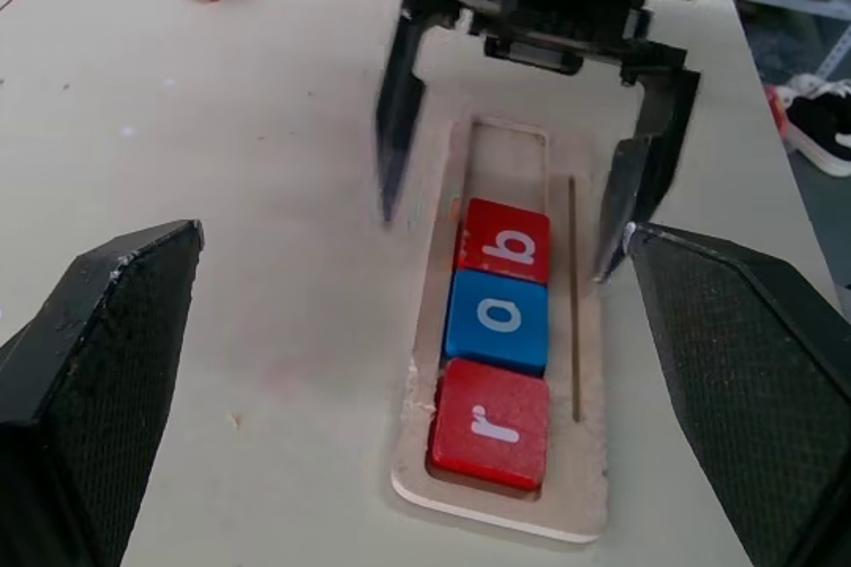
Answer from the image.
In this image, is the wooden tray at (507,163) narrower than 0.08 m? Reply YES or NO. YES.
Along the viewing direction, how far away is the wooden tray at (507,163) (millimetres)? 251 mm.
